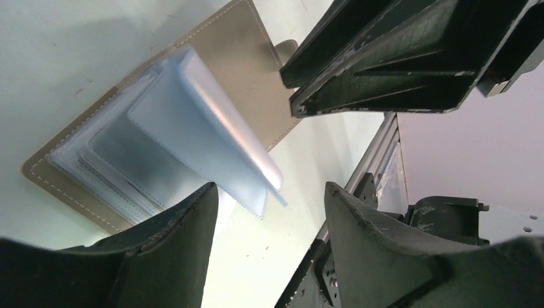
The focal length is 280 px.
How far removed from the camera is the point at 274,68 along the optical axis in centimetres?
22.4

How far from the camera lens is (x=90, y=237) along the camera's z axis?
0.446 ft

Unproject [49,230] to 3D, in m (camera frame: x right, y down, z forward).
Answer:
(-0.101, 0.034, 0.123)

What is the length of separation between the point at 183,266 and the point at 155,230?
0.018 meters

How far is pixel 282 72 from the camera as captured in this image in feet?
0.483

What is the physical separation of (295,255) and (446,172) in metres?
0.481

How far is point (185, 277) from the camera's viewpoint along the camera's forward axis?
0.093 meters

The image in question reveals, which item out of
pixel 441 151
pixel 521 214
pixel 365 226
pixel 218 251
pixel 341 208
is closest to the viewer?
pixel 365 226

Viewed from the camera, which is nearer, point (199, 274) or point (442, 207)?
point (199, 274)

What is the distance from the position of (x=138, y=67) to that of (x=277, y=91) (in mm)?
110

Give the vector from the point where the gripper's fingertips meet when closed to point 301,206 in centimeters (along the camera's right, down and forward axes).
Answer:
(3.1, 3.7, 14.3)

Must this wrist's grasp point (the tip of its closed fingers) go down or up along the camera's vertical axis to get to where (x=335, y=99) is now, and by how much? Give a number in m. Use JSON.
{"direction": "up", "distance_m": 0.045}

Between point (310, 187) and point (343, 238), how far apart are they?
0.200 m

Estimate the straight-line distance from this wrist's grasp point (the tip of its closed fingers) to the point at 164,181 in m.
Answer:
0.060

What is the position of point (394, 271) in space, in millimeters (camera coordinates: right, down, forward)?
(28, 27, 63)

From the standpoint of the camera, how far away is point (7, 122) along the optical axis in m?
0.112

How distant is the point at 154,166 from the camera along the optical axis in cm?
14.9

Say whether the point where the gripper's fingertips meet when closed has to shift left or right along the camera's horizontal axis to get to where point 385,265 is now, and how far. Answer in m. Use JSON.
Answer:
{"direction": "right", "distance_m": 0.029}

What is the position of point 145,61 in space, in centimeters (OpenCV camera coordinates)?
(-7.4, -5.4, 15.8)

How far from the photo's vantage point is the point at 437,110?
0.133 meters

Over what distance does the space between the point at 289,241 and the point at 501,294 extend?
247mm

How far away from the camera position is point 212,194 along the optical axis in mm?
135

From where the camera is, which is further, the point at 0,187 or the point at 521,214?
the point at 521,214

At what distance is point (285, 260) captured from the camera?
0.885 ft

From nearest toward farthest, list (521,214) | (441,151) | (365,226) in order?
(365,226) < (521,214) < (441,151)

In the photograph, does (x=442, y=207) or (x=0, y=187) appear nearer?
(x=0, y=187)

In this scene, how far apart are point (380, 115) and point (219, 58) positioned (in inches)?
15.69
